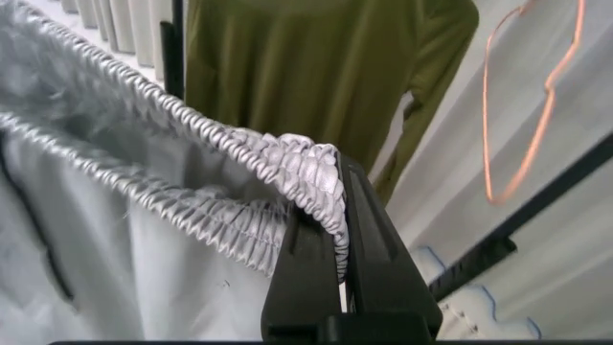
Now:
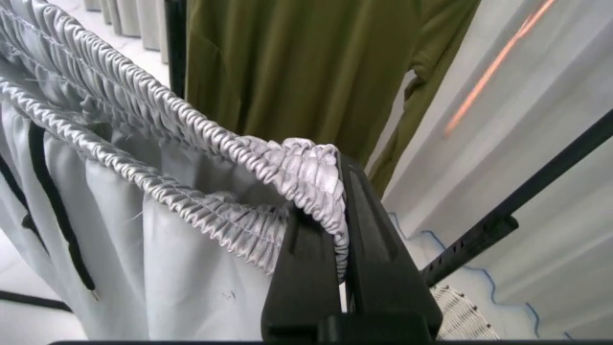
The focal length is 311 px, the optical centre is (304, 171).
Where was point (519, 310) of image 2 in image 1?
[521, 327]
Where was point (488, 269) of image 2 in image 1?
[487, 287]
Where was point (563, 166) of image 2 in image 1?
[560, 188]
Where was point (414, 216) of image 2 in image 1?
[411, 227]
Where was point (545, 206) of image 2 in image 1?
[542, 221]
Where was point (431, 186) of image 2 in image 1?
[428, 201]
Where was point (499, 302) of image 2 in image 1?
[500, 320]
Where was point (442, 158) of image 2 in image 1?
[438, 174]
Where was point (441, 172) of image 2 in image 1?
[437, 188]
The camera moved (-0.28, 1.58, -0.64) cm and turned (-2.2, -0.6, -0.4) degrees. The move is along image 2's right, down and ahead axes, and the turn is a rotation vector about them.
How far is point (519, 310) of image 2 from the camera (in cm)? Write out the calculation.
Match in image 1: (521, 327)
Lens distortion: small
With the camera's turn undone = (521, 327) rotated by (2.2, 0.6, 0.4) degrees = (521, 315)
Disparity in y = 315 - 310 = 5 px, too small to triangulate
Depth ≈ 121.7 cm
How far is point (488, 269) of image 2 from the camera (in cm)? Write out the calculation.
Match in image 1: (487, 287)
Lens distortion: small
With the camera's turn undone = (487, 287) rotated by (2.2, 0.6, 0.4) degrees = (488, 276)
Disparity in y = 276 - 269 = 7 px, too small to triangulate
Depth ≈ 124.9 cm
